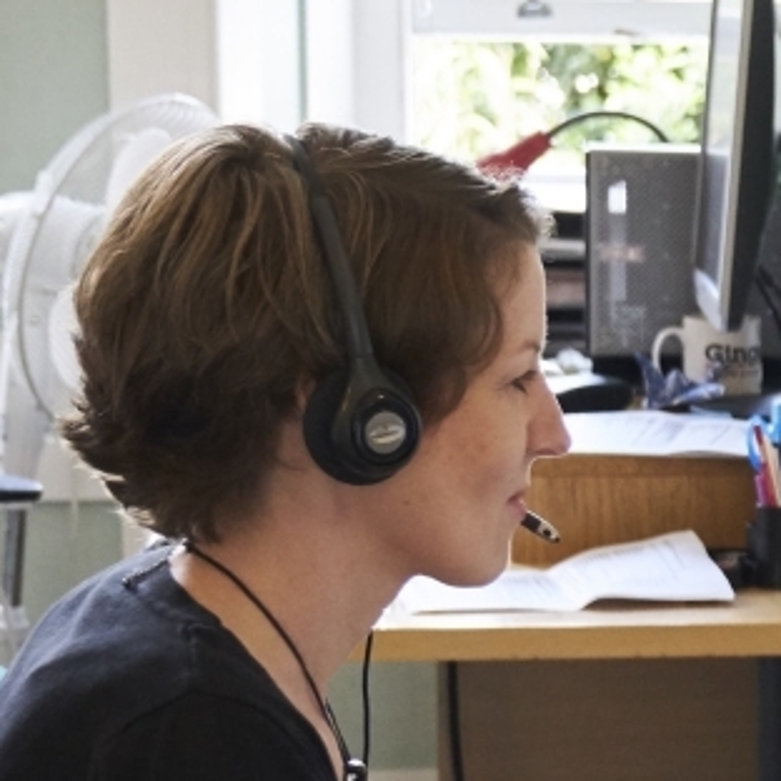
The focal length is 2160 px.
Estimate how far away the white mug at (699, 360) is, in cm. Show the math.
Edge pixels: (650, 355), (761, 355)
True size: about 14.5 cm
Size in the image = 761 - 650 = 111 px
Distance = focal length * true size / size in the image = 2160 * 14.5 / 111 = 282.2 cm
